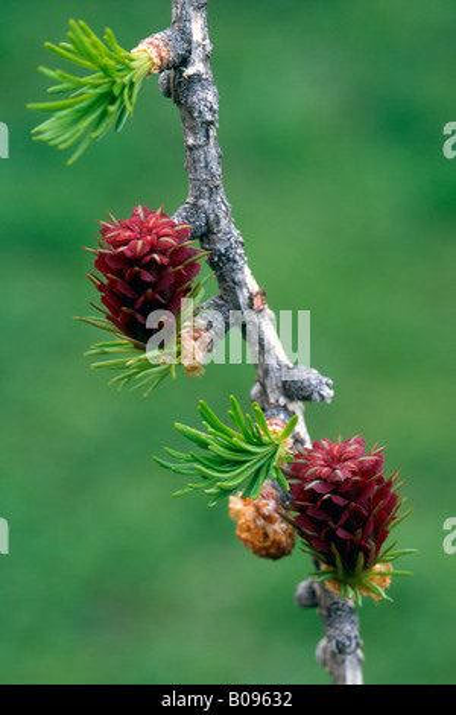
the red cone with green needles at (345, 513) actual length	2 cm
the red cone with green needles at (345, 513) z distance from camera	18 cm
